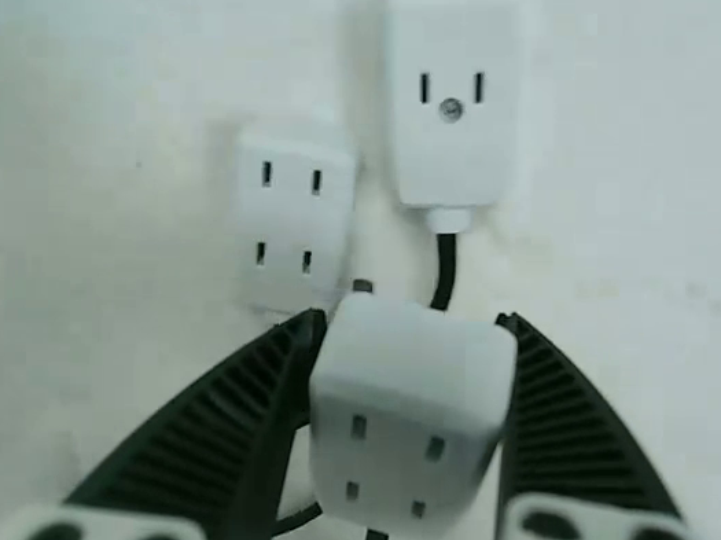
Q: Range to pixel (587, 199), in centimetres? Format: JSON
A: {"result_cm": 16.4}
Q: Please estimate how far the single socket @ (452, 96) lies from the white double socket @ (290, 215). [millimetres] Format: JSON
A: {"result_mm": 48}
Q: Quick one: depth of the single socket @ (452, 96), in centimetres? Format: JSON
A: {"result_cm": 14.1}
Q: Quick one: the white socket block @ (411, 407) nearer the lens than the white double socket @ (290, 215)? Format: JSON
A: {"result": true}
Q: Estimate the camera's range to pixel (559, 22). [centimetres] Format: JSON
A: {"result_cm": 14.8}
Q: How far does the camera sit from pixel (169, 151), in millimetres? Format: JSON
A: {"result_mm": 171}
